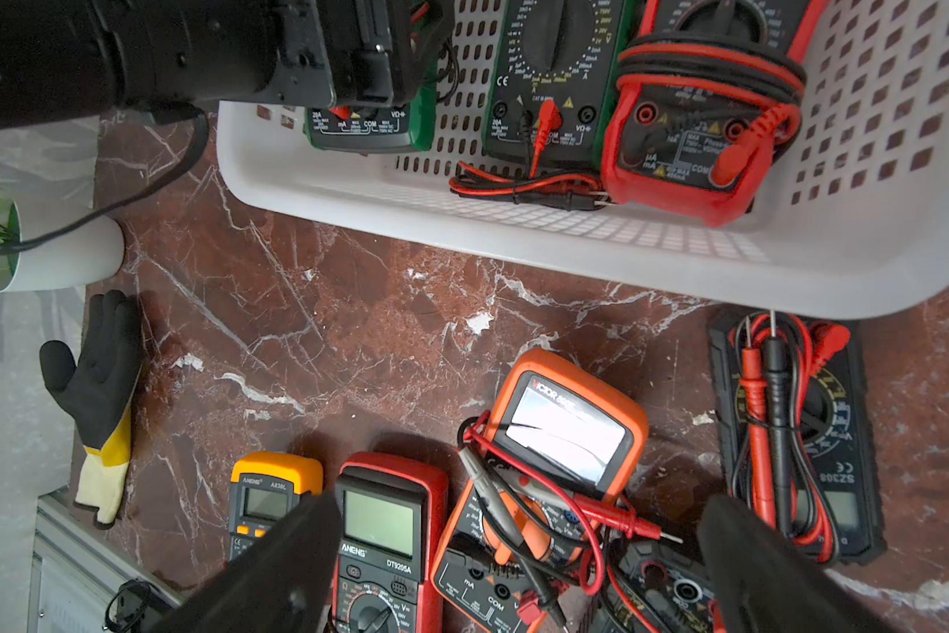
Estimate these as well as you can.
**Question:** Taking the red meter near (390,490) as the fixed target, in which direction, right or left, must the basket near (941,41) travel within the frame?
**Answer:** left

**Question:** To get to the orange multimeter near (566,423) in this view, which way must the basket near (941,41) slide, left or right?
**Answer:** left

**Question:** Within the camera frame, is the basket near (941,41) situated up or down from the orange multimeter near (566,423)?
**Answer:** up

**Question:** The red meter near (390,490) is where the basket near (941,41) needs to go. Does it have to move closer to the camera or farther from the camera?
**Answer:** farther

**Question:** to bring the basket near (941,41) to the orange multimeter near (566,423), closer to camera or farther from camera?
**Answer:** farther

